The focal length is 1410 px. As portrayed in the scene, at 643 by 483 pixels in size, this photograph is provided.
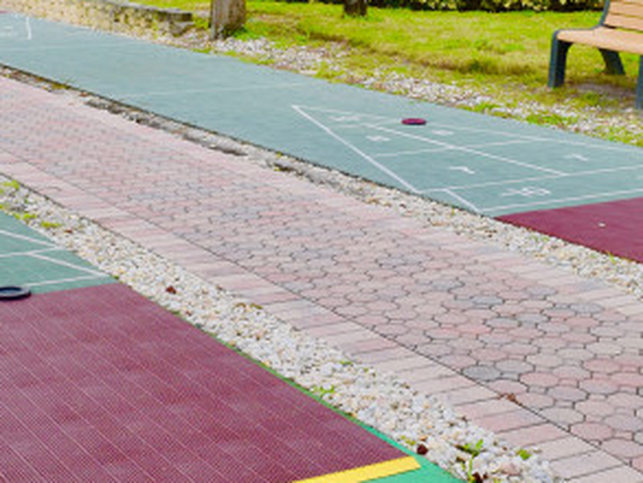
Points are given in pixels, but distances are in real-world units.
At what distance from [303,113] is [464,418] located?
261 inches

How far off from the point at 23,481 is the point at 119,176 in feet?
15.1

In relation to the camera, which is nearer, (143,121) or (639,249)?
(639,249)

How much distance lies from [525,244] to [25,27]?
41.1 feet

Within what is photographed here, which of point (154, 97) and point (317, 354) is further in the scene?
point (154, 97)

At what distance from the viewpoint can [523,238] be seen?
7180mm

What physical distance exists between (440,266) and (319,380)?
1.72 meters

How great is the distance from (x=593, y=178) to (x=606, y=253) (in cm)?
181

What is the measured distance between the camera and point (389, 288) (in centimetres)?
623

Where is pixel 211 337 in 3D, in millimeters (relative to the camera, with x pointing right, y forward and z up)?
(-428, 5487, -371)

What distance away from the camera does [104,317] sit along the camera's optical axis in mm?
5684

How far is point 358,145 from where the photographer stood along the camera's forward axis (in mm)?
9660

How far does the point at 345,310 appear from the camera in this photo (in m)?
5.88

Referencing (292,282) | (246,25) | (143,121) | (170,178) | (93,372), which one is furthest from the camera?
(246,25)

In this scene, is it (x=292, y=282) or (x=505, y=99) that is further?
(x=505, y=99)

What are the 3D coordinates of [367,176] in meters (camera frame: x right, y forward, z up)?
(0.28, 8.62, 0.40)

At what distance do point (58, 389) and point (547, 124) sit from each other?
651 cm

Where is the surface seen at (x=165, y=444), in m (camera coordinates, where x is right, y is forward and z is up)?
(-0.49, 4.39, -0.63)

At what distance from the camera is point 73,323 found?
18.3ft

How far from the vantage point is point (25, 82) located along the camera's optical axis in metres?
13.0

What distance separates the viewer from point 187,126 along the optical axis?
415 inches

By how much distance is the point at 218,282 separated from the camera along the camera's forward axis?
626cm

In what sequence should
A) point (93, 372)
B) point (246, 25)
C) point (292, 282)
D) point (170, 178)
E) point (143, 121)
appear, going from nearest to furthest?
point (93, 372)
point (292, 282)
point (170, 178)
point (143, 121)
point (246, 25)
